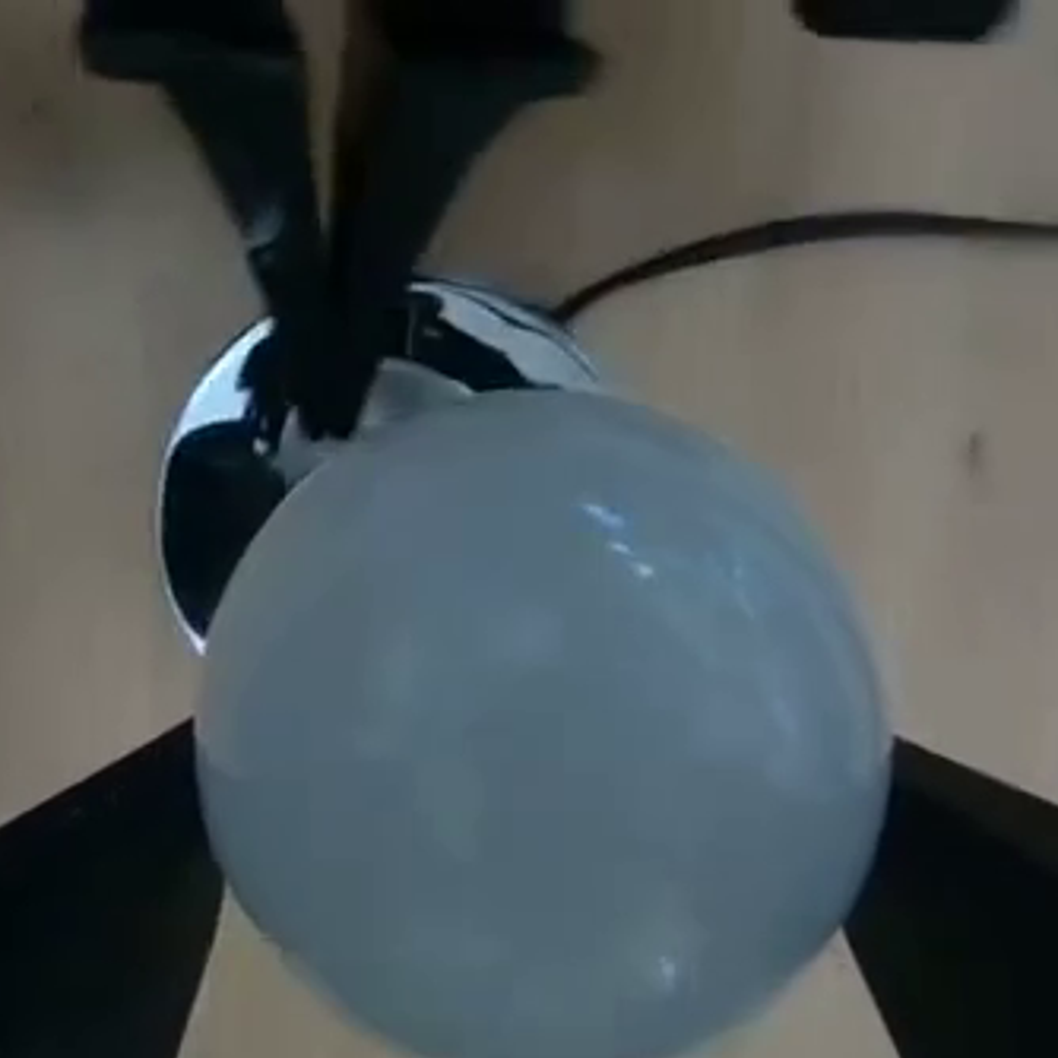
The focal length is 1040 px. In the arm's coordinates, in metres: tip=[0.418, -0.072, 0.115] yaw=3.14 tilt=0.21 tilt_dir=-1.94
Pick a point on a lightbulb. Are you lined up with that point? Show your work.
Lightbulb: at (543, 730)
Where the gripper would land: (518, 752)
Gap right in the picture ≈ -0.004 m
Gap up in the picture ≈ 0.012 m
Picture right, in the arm's axes = (cos(yaw), sin(yaw)) = (cos(3.14), sin(3.14)) = (-1.000, 0.002)
Picture up, in the arm's axes = (-sin(yaw), cos(yaw)) = (-0.002, -1.000)
Move = gap right × picture right + gap up × picture up = -0.004 × (-1.000, 0.002) + 0.012 × (-0.002, -1.000) = (0.004, -0.012) m
Target = tip + move = (0.418, -0.072) + (0.004, -0.012) = (0.422, -0.084) m
Length of the move = √(0.004² + (-0.012)²) = 0.013 m
Lined up (within 0.02 m)? 0.013 < 0.02, so yes
